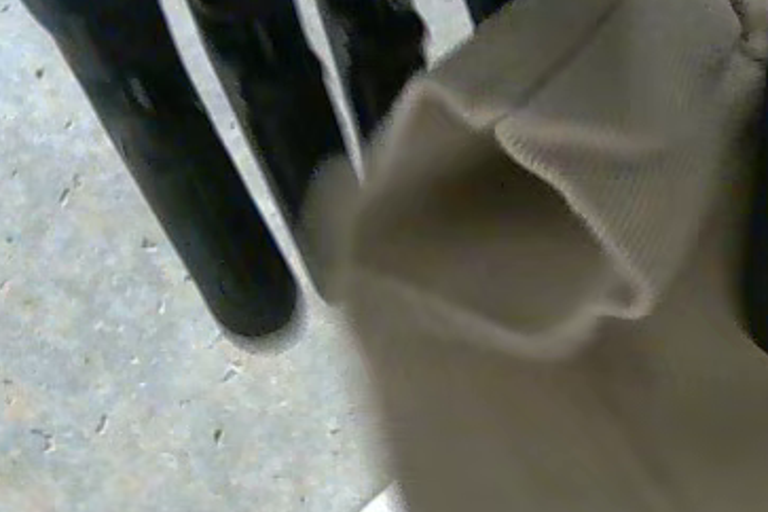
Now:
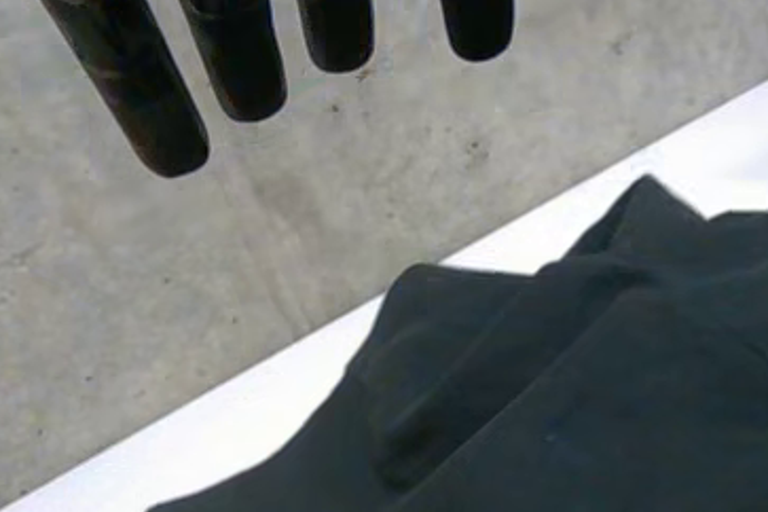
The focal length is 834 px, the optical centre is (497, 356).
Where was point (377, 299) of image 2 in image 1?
hidden
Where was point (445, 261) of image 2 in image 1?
hidden
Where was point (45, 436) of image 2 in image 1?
[309, 502]
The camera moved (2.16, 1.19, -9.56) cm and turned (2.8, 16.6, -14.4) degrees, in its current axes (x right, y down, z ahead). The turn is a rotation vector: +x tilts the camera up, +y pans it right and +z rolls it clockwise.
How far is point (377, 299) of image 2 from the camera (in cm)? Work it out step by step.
Same point in image 1: hidden, so can't triangulate
Estimated depth ≈ 69.0 cm
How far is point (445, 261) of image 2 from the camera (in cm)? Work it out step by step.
Same point in image 1: hidden, so can't triangulate
Estimated depth ≈ 72.4 cm
